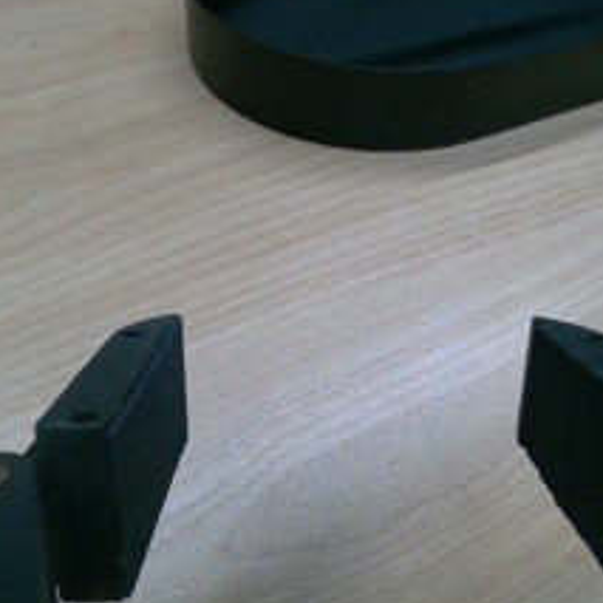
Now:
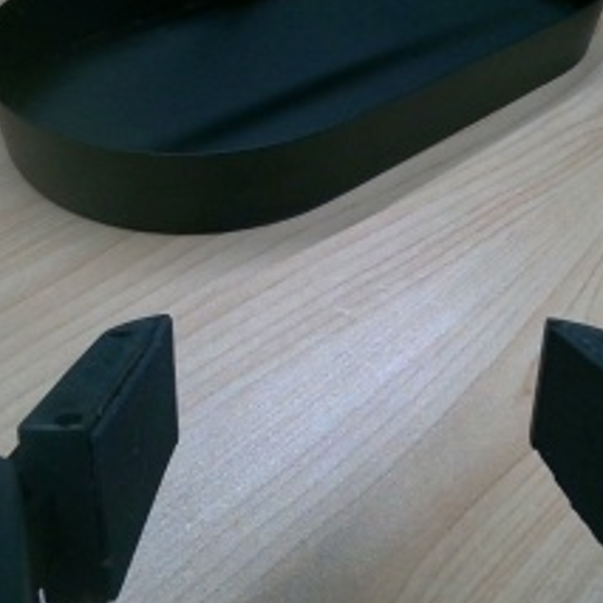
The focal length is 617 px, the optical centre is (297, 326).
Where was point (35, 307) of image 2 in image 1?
[200, 184]
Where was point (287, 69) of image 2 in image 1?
[451, 19]
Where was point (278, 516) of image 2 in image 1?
[392, 386]
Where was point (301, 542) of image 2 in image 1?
[409, 410]
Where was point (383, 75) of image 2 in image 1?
[544, 36]
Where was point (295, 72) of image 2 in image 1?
[458, 23]
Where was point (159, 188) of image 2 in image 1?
[326, 97]
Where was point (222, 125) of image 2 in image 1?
[383, 60]
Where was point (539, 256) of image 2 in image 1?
out of view
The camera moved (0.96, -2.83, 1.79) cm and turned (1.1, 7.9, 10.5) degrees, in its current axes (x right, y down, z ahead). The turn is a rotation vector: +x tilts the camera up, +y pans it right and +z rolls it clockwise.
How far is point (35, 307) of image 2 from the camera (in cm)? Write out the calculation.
In image 1: (200, 184)
Lens distortion: small
Corrected for the turn = (200, 184) rotated by (-1.1, -7.9, -10.5) degrees = (87, 220)
Shift in y = 220 - 307 = -87 px
Pixels from centre = 220 - 326 = -106 px
Depth = (focal length × move down - pixels from centre × move ahead) / shift = (617 × (-2.83) - (-106) × 1.79) / (-87) = (-1746.11 - (-189.74)) / (-87) = -1556.37 / (-87) = 17.9 cm
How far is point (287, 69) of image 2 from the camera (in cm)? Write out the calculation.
In image 1: (451, 19)
Lens distortion: small
Corrected for the turn = (451, 19) rotated by (-1.1, -7.9, -10.5) degrees = (307, 24)
Shift in y = 24 - 69 = -45 px
Pixels from centre = 24 - 326 = -302 px
Depth = (focal length × move down - pixels from centre × move ahead) / shift = (617 × (-2.83) - (-302) × 1.79) / (-45) = (-1746.11 - (-540.58)) / (-45) = -1205.53 / (-45) = 26.8 cm
